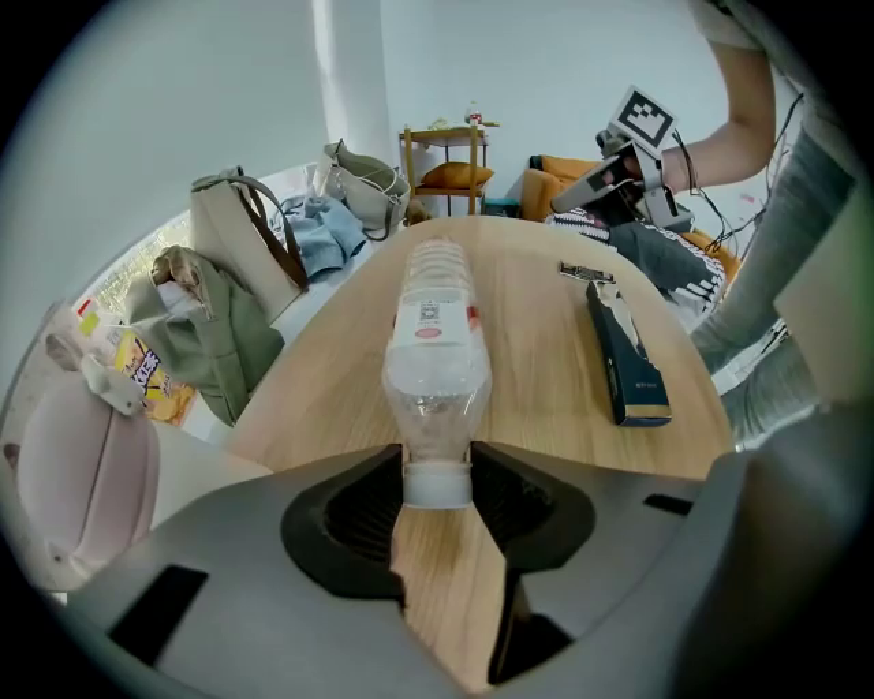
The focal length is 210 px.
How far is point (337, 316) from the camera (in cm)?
21.9
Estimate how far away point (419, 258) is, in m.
0.150
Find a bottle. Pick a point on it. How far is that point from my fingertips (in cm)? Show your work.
Where the fingertips would meet: pixel (449, 442), depth ≈ 11.0 cm
Bottle: pixel (434, 372), depth ≈ 10.4 cm
Forward = object depth - fingertip depth = 10.4 - 11.0 = -0.6 cm
Right of the fingertips ≈ -0.8 cm
Down from the fingertips ≈ -4.1 cm
Distance = √(forward² + right² + down²) = √((-0.6)² + (-0.8)² + (-4.1)²) = 4.2 cm
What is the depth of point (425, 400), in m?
0.101
